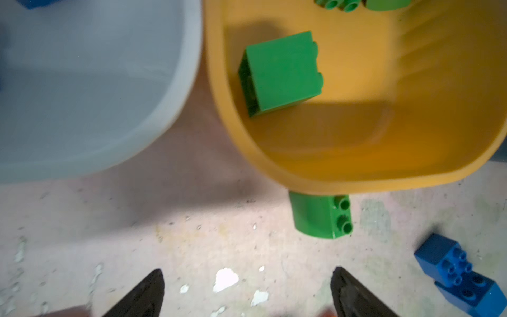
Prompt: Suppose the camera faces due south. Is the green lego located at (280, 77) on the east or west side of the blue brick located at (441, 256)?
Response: East

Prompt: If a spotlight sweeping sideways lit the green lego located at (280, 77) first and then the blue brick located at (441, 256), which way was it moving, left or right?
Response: Right

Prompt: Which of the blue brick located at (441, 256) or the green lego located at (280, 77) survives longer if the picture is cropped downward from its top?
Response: The blue brick

